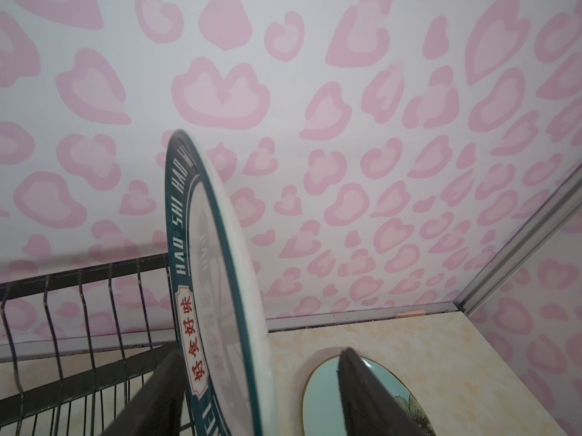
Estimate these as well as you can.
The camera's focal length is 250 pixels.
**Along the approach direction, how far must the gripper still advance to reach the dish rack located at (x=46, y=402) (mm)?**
~120 mm

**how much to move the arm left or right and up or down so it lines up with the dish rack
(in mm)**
left 270 mm and down 240 mm

